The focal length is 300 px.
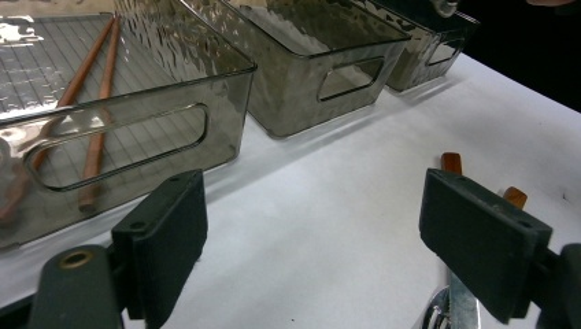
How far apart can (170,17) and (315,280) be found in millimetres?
224

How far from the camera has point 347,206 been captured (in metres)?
0.220

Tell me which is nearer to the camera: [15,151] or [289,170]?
[15,151]

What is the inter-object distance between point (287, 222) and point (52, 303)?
0.154 m

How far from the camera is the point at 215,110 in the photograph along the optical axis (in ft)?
0.569

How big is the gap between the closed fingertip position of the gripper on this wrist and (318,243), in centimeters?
9.0

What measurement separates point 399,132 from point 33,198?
11.44 inches

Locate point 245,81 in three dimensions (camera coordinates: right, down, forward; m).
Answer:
(-0.026, -0.049, 0.174)

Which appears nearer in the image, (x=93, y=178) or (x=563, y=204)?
(x=93, y=178)

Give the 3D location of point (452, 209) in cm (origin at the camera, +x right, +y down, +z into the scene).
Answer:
(4.5, 1.2, 8.1)

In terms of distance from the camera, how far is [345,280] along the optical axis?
0.179m

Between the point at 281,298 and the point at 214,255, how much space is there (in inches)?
1.76

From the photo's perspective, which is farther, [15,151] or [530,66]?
[530,66]

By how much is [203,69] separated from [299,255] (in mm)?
151

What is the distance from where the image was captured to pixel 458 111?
0.371m

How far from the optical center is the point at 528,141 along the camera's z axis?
0.361 meters

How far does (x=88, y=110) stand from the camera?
12.2 centimetres

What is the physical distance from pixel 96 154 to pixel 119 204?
0.131 ft

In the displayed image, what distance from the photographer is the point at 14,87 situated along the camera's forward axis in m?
0.221

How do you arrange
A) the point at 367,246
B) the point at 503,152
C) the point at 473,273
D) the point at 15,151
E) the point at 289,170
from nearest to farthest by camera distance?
the point at 473,273, the point at 15,151, the point at 367,246, the point at 289,170, the point at 503,152

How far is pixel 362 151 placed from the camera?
0.882 ft

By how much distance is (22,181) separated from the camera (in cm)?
12.6

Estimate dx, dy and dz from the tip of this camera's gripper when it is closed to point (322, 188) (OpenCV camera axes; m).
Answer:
(0.015, 0.011, 0.113)

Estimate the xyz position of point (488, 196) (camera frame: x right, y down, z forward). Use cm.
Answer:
(5.1, 0.8, 7.6)

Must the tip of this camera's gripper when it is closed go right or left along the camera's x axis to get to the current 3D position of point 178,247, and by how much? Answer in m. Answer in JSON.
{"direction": "left", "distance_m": 0.038}

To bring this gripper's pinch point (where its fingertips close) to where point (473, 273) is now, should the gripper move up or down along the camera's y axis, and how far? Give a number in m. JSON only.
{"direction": "down", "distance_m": 0.021}

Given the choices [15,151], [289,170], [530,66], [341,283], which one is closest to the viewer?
[15,151]
